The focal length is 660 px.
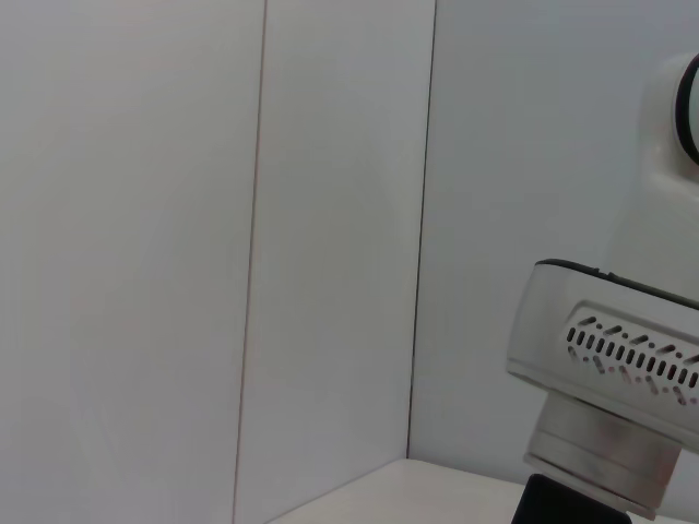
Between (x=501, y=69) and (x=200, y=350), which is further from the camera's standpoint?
(x=501, y=69)

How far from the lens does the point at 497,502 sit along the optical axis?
0.820m

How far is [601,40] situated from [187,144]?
63.0cm

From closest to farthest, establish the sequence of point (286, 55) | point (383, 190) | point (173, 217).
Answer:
point (173, 217), point (286, 55), point (383, 190)

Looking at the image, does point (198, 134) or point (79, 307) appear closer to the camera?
point (79, 307)

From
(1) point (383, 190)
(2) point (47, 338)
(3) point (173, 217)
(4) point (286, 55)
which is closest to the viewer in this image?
(2) point (47, 338)

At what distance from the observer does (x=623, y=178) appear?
2.900ft

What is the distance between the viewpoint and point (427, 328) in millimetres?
978

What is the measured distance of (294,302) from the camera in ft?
2.312

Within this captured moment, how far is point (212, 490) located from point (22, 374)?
23.3 centimetres

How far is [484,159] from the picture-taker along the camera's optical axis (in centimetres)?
96.4

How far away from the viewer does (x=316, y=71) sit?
0.729m

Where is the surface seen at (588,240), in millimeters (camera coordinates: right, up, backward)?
(328, 33, -894)

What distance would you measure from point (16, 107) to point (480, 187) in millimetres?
677

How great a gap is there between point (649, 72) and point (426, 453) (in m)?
0.599

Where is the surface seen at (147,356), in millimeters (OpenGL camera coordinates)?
(-152, -72, -524)

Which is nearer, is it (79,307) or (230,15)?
(79,307)

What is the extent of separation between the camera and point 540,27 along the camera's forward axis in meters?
0.945

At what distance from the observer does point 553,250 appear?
0.915 meters

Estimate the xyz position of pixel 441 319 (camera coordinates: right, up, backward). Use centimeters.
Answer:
(14.5, -7.9, -97.0)

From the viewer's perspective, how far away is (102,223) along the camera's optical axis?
0.480 meters

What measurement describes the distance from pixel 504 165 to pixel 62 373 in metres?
0.684

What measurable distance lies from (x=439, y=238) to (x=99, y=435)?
0.612 m
